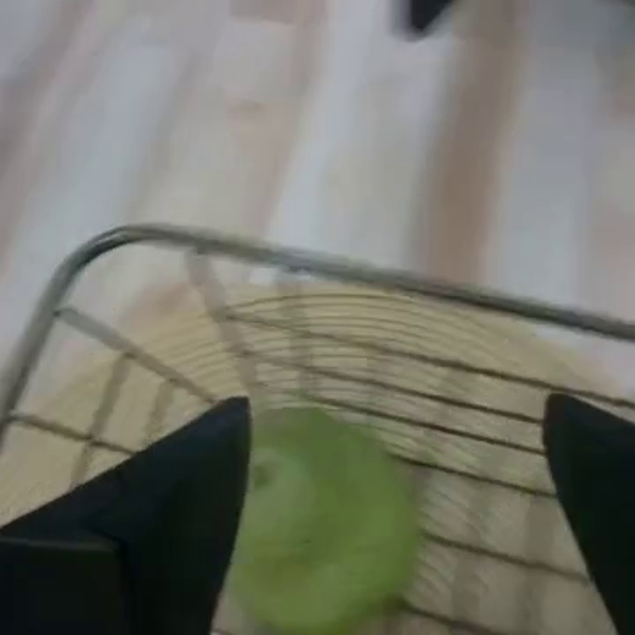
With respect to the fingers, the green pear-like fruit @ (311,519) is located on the left.
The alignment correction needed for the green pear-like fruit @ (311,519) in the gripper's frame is 2.0 cm to the left and 5.7 cm down.
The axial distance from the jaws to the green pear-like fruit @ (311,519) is 4.3 cm.
